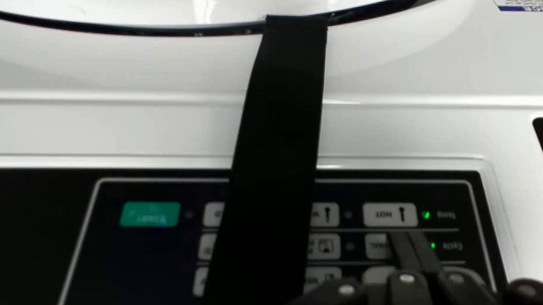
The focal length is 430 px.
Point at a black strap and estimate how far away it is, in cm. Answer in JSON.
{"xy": [256, 275], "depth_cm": 16.5}
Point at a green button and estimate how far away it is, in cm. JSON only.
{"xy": [143, 213], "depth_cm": 18.1}
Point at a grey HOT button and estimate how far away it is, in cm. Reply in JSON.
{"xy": [382, 213], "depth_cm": 18.6}
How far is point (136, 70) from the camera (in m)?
0.238
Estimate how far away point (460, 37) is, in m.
0.275
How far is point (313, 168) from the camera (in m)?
0.192
